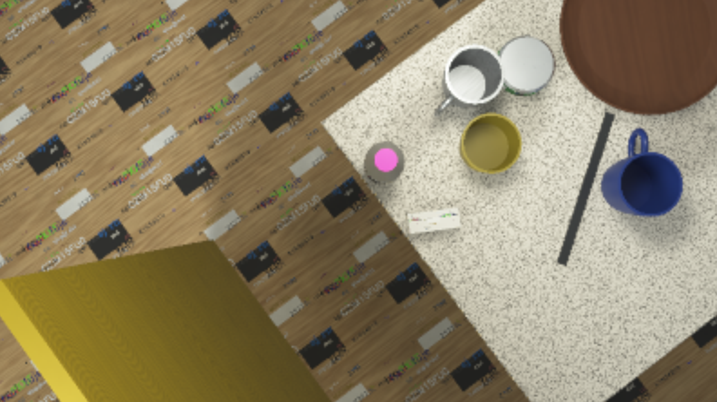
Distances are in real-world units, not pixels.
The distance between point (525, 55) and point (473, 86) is 3.4 in.
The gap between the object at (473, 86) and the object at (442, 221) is 5.2 in.
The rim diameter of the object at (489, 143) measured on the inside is 3.1 in.
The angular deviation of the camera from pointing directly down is 1°.
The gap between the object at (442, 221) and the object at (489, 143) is 2.3 in.
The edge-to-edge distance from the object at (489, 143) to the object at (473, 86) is 0.5 in.
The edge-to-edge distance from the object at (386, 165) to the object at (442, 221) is 2.0 in.
